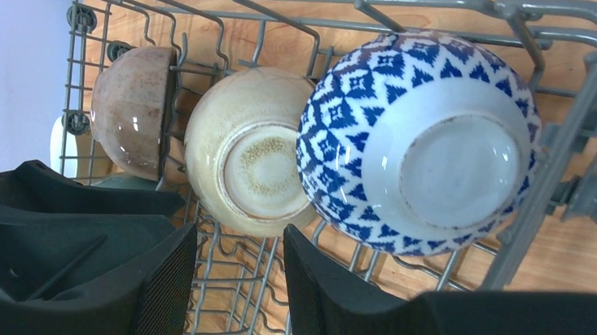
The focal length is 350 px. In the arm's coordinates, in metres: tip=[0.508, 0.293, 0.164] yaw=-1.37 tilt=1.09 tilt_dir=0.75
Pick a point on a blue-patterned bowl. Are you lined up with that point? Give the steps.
Blue-patterned bowl: pixel (418, 133)
Going straight down, the gripper lands at: (382, 211)
Error right in the image ≈ 0.060 m
Error up in the image ≈ 0.039 m
Image right, in the arm's axes = (cos(yaw), sin(yaw)) = (cos(-1.37), sin(-1.37)) = (0.199, -0.980)
Image up, in the arm's axes = (-sin(yaw), cos(yaw)) = (0.980, 0.199)
Move = error right × image right + error up × image up = 0.060 × (0.199, -0.980) + 0.039 × (0.980, 0.199) = (0.050, -0.051) m
New position = tip + move = (0.508, 0.293) + (0.050, -0.051) = (0.558, 0.242) m
Distance to move = √(0.050² + (-0.051)²) = 0.071 m
Lined up (within 0.02 m)? 0.071 ≥ 0.02, so no
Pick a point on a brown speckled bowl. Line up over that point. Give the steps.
Brown speckled bowl: pixel (135, 84)
Going straight down, the gripper lands at: (382, 211)
Error right in the image ≈ -0.161 m
Error up in the image ≈ 0.099 m
Image right, in the arm's axes = (cos(yaw), sin(yaw)) = (cos(-1.37), sin(-1.37)) = (0.199, -0.980)
Image up, in the arm's axes = (-sin(yaw), cos(yaw)) = (0.980, 0.199)
Move = error right × image right + error up × image up = -0.161 × (0.199, -0.980) + 0.099 × (0.980, 0.199) = (0.065, 0.177) m
New position = tip + move = (0.508, 0.293) + (0.065, 0.177) = (0.573, 0.470) m
Distance to move = √(0.065² + 0.177²) = 0.189 m
Lined up to begin with (within 0.02 m)? 0.189 ≥ 0.02, so no
